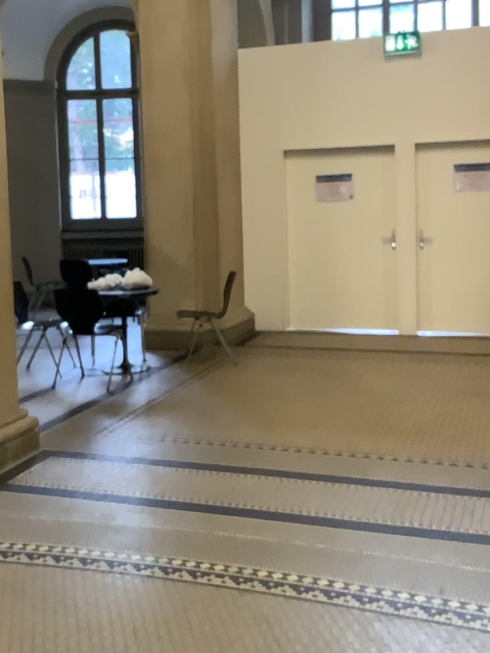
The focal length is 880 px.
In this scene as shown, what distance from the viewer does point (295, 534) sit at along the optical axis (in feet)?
13.2

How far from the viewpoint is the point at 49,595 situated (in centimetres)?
344

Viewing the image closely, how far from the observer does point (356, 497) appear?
449 cm

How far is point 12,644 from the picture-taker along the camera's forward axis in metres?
3.07

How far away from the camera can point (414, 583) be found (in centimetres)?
353

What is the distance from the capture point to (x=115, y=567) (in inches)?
146
